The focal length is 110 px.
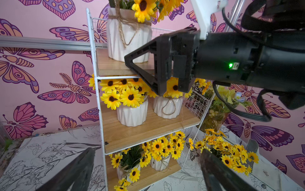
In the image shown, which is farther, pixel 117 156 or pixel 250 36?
pixel 117 156

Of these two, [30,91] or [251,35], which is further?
[30,91]

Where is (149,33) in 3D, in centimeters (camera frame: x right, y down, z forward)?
(0.4, -10.7, 20.3)

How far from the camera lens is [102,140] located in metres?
0.21

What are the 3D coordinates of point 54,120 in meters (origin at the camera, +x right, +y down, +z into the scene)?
(-0.481, 0.129, 0.552)

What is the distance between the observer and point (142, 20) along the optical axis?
158 mm

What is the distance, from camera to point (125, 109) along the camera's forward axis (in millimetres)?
273

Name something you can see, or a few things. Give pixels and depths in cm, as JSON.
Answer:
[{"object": "shelves", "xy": [148, 132], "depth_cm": 28.7}]

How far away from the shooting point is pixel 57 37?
41.6cm

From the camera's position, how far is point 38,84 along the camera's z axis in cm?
46.2

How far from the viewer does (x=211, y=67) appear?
125 millimetres

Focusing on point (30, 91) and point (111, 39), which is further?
point (30, 91)

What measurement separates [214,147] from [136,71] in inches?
17.10

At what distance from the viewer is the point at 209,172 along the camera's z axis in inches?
3.25

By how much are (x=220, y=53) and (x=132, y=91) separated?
14.4 centimetres

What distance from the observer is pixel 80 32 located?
1.433ft

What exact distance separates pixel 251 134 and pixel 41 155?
42.58 inches

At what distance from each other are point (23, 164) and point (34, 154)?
3.8cm
